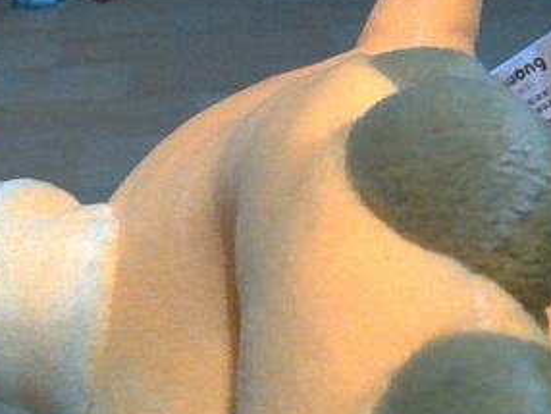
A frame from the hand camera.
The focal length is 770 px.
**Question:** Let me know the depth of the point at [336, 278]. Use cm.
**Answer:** It's about 6.6 cm away.

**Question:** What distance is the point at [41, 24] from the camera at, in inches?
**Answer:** Estimated at 55.9 in.

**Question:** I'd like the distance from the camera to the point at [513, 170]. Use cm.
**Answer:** Depth: 6.0 cm.

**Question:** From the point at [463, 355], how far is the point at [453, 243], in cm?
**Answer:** Roughly 0.8 cm in a straight line.

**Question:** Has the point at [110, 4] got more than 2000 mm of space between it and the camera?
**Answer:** No.

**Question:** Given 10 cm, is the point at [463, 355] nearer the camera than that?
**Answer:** Yes.

